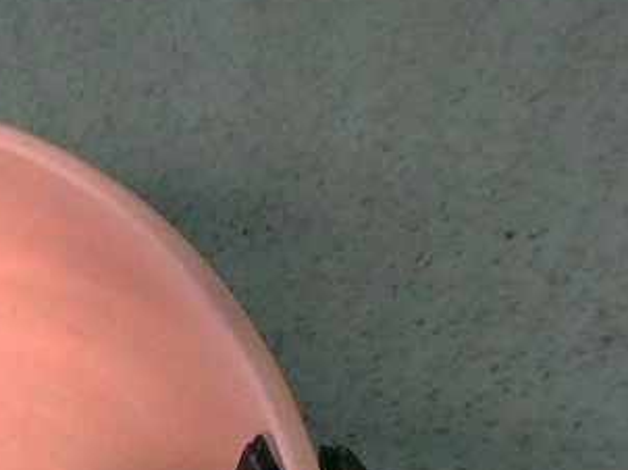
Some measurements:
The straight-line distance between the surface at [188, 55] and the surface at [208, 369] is 26 centimeters.
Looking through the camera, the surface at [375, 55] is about 34 centimeters away.
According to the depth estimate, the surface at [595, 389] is 26 centimeters from the camera.
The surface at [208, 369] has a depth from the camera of 10 centimeters.
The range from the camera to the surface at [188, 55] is 34 centimeters.
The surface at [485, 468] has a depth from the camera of 25 centimeters.
